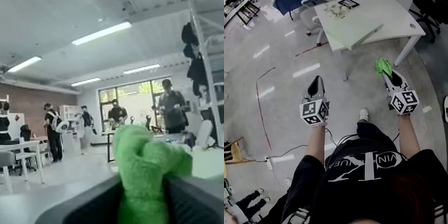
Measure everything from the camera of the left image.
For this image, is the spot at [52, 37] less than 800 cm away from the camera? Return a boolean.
true
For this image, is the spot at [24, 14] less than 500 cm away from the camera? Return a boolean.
true
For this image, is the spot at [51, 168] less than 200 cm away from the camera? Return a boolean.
false
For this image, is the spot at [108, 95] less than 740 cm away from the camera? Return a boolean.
true
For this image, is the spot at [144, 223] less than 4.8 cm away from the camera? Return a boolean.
false
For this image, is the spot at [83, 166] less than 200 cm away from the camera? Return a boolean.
false
